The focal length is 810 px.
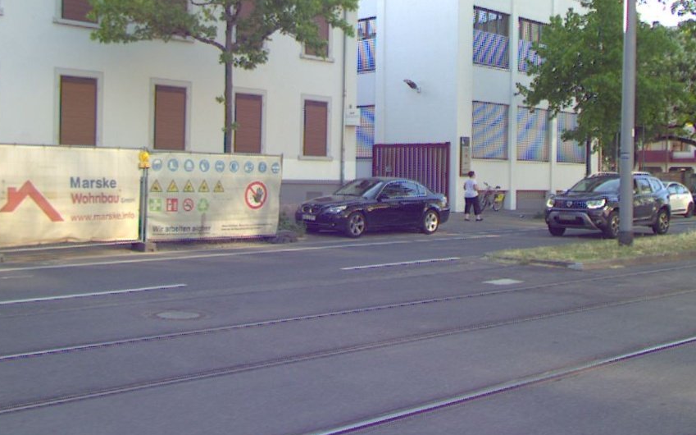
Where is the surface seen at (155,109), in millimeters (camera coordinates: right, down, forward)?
(-5522, -2966, 22676)

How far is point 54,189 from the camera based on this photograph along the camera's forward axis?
14.5 meters

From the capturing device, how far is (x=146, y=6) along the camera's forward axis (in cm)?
1796

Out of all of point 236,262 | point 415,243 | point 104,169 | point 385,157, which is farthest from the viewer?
point 385,157

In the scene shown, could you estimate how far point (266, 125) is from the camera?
25.6 metres

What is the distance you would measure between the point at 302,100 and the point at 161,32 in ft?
22.9

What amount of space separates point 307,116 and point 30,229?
13.7 meters

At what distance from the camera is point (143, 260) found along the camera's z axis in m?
12.9

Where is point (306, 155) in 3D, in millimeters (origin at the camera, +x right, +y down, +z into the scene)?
(-1419, -1998, 26755)

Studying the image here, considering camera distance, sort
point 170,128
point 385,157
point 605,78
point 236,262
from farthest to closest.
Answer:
point 385,157, point 605,78, point 170,128, point 236,262

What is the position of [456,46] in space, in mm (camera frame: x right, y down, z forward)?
(4266, -6540, 32015)

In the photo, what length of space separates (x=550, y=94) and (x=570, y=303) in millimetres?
23043

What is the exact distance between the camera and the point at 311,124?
88.2 feet

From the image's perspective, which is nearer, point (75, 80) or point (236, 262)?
point (236, 262)

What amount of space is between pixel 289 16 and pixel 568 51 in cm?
1543

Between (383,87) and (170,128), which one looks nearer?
(170,128)

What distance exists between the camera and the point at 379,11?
3454 cm

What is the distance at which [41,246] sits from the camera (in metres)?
15.3

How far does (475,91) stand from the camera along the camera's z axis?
109ft

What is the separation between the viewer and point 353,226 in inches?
807

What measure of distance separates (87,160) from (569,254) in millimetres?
8845

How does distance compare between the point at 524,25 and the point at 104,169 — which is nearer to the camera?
the point at 104,169

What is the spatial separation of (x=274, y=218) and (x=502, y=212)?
1176 centimetres
